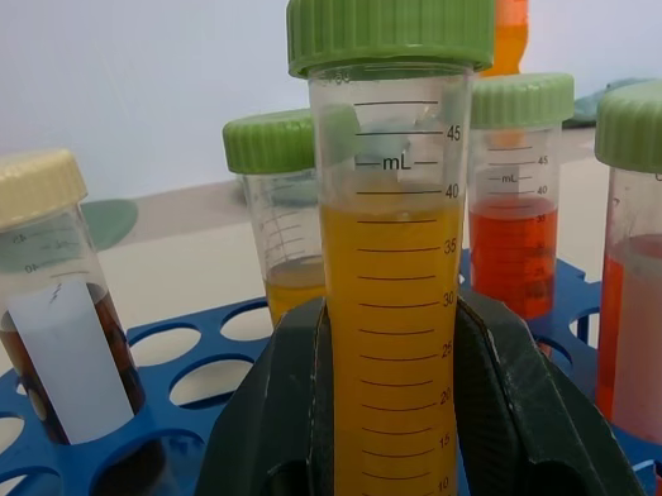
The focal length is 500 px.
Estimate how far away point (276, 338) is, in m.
0.083
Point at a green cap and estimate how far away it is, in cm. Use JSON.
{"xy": [380, 13], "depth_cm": 6.9}
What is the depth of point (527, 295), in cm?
16.6
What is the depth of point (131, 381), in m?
0.145
